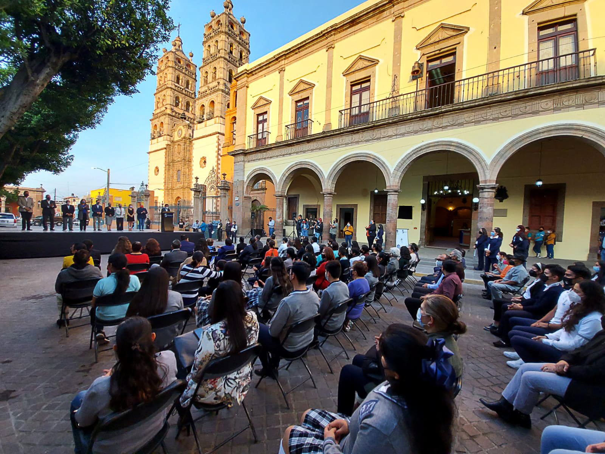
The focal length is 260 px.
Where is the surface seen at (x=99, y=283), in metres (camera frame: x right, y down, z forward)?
(-2.50, 0.70, 3.17)

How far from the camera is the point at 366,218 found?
1517 cm

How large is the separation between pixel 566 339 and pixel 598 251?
418 inches

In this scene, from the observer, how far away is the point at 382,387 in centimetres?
123

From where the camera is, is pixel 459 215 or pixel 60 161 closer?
pixel 60 161

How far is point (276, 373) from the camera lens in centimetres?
281

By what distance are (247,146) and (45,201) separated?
10.9 m

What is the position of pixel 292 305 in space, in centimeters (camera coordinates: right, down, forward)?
(-10, 82, 269)

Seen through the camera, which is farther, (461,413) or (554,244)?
(554,244)

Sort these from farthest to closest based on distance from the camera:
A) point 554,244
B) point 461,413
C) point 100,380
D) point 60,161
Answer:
point 60,161
point 554,244
point 461,413
point 100,380

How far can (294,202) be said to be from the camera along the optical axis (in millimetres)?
19062

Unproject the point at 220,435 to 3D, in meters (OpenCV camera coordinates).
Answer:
(-0.67, 1.69, 2.10)

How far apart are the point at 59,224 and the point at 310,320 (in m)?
33.4

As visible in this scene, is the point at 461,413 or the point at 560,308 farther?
the point at 560,308

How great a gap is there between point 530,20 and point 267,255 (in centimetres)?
1224

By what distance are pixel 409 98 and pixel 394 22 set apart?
3730 mm

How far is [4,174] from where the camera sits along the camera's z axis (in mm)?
12680

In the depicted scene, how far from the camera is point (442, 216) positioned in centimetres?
1741

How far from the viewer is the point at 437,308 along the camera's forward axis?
2.00 meters

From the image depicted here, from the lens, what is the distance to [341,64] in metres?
13.5

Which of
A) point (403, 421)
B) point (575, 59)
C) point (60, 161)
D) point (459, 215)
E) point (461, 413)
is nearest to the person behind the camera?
point (403, 421)

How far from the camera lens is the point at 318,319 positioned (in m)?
3.25

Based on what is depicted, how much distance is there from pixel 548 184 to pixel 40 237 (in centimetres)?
1964
